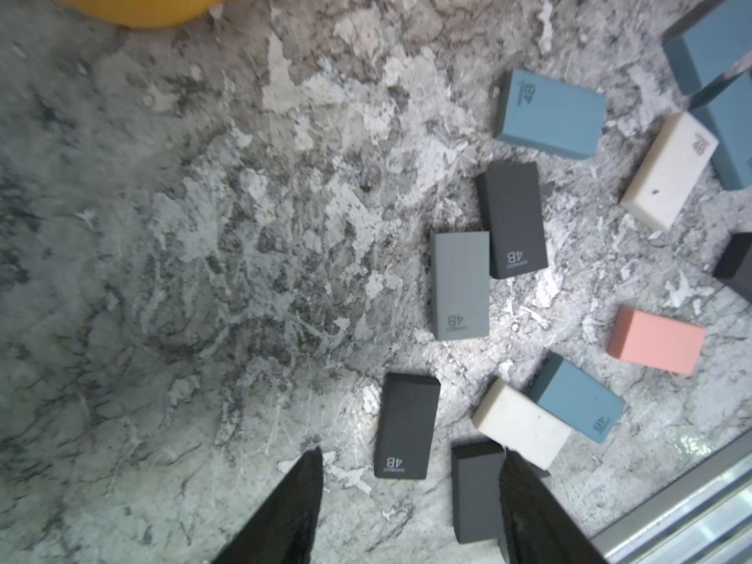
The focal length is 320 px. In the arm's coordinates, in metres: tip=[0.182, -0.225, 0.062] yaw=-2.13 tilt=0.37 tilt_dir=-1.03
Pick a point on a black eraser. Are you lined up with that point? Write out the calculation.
Black eraser: at (406, 425)
Spot straight below the gripper: (388, 396)
Offset right in the image ~ 0.008 m
Offset up in the image ~ -0.014 m
Image right, in the arm's axes = (cos(yaw), sin(yaw)) = (cos(-2.13), sin(-2.13)) = (-0.531, -0.848)
Image up, in the arm's axes = (-sin(yaw), cos(yaw)) = (0.848, -0.531)
Move = offset right * image right + offset up * image up = 0.008 * (-0.531, -0.848) + (-0.014) * (0.848, -0.531) = (-0.016, 0.001) m
Target = tip + move = (0.182, -0.225) + (-0.016, 0.001) = (0.166, -0.224) m
Distance to move = sqrt((-0.016)**2 + 0.001**2) = 0.016 m
Lined up (within 0.02 m)? 0.016 < 0.02, so yes
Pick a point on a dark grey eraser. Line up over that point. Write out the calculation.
Dark grey eraser: at (477, 489)
Spot straight below the gripper: (388, 396)
Offset right in the image ~ 0.016 m
Offset up in the image ~ 0.004 m
Image right, in the arm's axes = (cos(yaw), sin(yaw)) = (cos(-2.13), sin(-2.13)) = (-0.531, -0.848)
Image up, in the arm's axes = (-sin(yaw), cos(yaw)) = (0.848, -0.531)
Move = offset right * image right + offset up * image up = 0.016 * (-0.531, -0.848) + 0.004 * (0.848, -0.531) = (-0.005, -0.016) m
Target = tip + move = (0.182, -0.225) + (-0.005, -0.016) = (0.177, -0.241) m
Distance to move = sqrt((-0.005)**2 + (-0.016)**2) = 0.017 m
Lined up before moving (within 0.02 m)? 0.017 < 0.02, so yes
